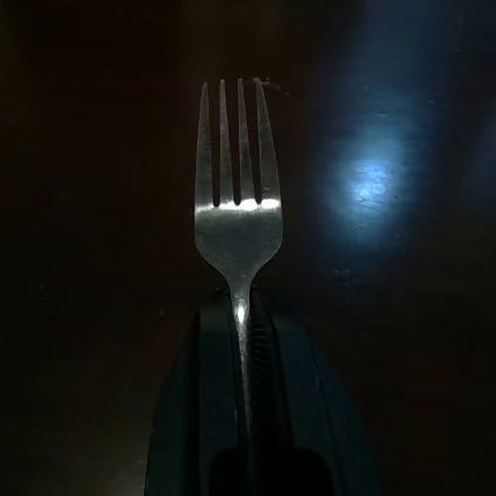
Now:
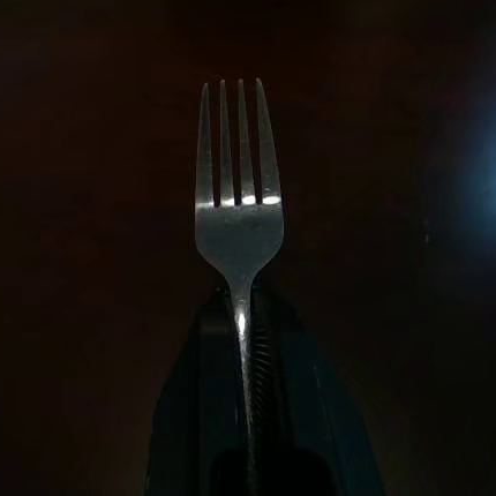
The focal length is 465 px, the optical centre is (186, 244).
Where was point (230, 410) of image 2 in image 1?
on the gripper
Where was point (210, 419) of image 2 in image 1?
on the gripper
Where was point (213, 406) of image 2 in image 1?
on the gripper
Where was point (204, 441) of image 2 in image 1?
on the gripper
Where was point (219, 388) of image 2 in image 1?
on the gripper
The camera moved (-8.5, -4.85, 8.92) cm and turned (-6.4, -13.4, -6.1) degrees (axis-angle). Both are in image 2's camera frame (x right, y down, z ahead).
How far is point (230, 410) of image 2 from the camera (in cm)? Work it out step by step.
In image 1: it moves with the camera, so can't triangulate
Estimated depth ≈ 7.1 cm
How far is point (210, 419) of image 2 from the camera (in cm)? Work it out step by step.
In image 1: it moves with the camera, so can't triangulate
Estimated depth ≈ 6.9 cm
